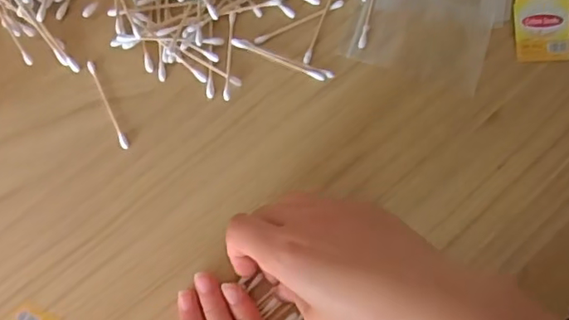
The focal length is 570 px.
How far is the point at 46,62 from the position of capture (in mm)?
406

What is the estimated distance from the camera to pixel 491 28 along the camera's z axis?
0.40 metres

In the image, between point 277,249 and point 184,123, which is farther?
point 184,123

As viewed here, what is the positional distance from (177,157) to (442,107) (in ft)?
0.61

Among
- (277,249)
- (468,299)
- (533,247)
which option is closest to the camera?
(468,299)

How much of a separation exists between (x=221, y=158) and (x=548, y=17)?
257 mm

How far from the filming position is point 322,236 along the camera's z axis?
0.29m

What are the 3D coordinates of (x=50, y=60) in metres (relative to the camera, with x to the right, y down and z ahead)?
(-0.164, -0.070, 0.406)

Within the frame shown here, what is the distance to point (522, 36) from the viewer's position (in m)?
0.40

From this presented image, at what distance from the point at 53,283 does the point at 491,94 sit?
31.7 centimetres

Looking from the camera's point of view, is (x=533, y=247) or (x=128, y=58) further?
(x=128, y=58)

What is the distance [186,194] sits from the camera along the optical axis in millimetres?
384

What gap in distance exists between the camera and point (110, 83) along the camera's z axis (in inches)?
15.88

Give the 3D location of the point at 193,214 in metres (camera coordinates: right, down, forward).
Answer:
(-0.059, 0.035, 0.380)

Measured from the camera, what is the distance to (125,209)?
1.253 feet

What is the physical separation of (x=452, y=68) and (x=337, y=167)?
0.11 m

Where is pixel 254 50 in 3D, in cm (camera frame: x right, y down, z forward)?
(-2.1, -7.8, 40.4)

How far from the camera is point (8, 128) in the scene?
15.70 inches

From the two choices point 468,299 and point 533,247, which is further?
point 533,247

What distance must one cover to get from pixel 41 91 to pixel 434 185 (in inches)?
10.92

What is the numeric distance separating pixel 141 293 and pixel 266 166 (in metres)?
0.11

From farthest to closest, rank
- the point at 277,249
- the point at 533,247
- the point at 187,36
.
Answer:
the point at 187,36 > the point at 533,247 > the point at 277,249

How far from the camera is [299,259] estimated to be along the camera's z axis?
28.5 cm
